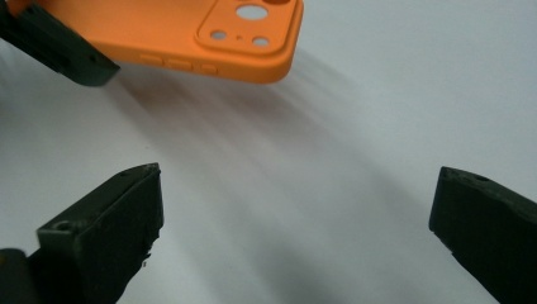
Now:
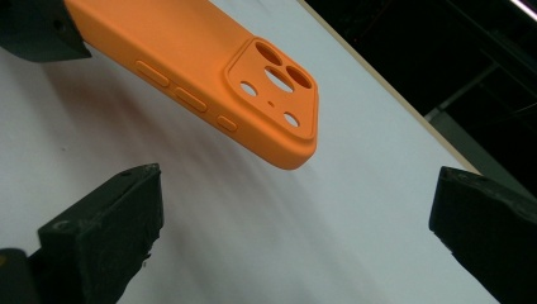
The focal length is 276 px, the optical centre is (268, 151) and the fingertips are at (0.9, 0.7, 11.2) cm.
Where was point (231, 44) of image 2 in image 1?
[203, 7]
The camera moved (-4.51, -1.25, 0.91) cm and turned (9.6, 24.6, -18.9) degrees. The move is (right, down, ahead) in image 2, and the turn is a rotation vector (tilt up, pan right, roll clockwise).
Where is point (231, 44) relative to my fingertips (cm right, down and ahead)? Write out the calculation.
Match in image 1: (203, 7)
Lens distortion: small
Corrected for the turn = (203, 7) rotated by (-9.6, -24.6, 18.9) degrees = (122, 8)
Disparity in x = 122 − 231 = -109 px
Pixels from centre = 122 − 268 = -146 px
Depth = (focal length × move right − pixels from centre × move ahead) ÷ disparity = (276 × (-4.51) − (-146) × 0.91) ÷ (-109) = (-1244.76 − (-132.86)) ÷ (-109) = -1111.9 ÷ (-109) = 10.2 cm
Right of the camera = (x − centre x) × depth ÷ focal length = (231 − 268) × 10.2 ÷ 276 = -1.4 cm
Down from the camera = (y − centre y) × depth ÷ focal length = (44 − 151) × 10.2 ÷ 276 = -4.0 cm
Offset = (right, down, depth) − fingertips = (-1.4, -4.0, 10.2) − (0.9, 0.7, 11.2) = (-2.3, -4.7, -1.0) cm
Between the fingers? no
